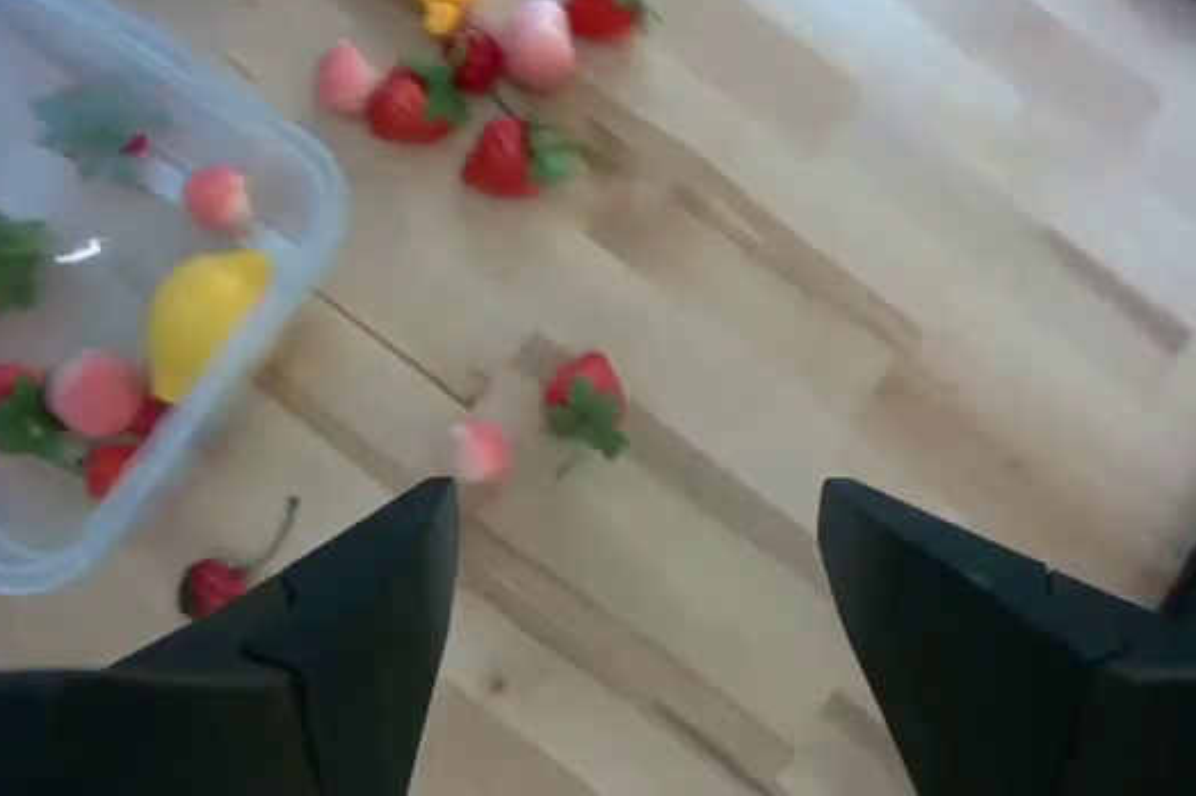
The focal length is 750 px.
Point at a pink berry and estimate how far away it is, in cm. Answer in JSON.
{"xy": [215, 190], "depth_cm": 27.9}
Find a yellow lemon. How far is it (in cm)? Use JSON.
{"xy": [211, 293], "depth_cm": 26.0}
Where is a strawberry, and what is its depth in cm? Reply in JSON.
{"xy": [418, 108], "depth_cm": 28.7}
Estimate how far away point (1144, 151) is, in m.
0.34
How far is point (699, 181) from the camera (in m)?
0.32
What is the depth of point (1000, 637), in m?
0.07
